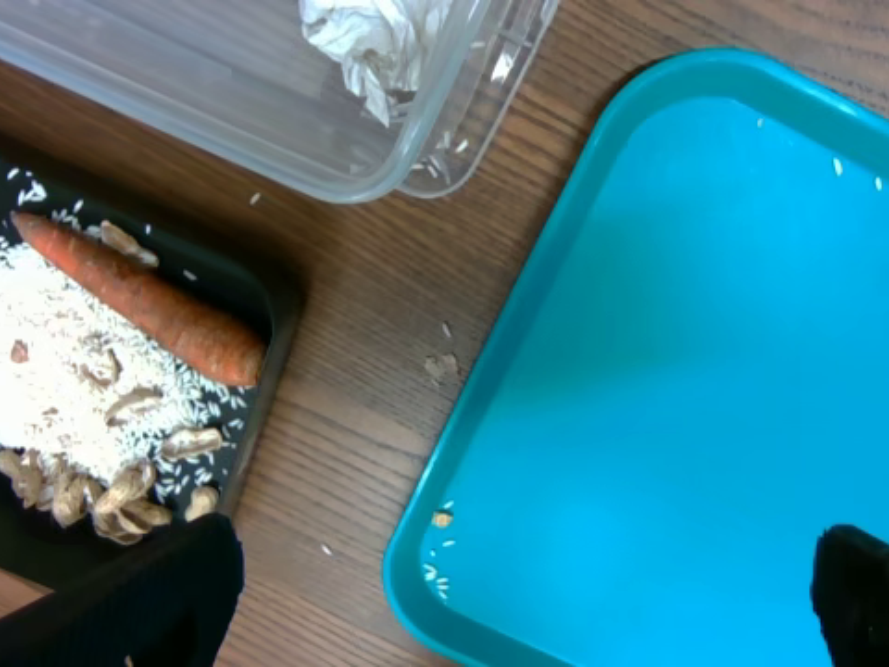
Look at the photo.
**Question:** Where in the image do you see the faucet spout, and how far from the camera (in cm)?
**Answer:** Faucet spout not found

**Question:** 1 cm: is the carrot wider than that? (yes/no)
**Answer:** Yes

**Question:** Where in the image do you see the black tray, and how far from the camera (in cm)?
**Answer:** x=280, y=306, 26.0 cm

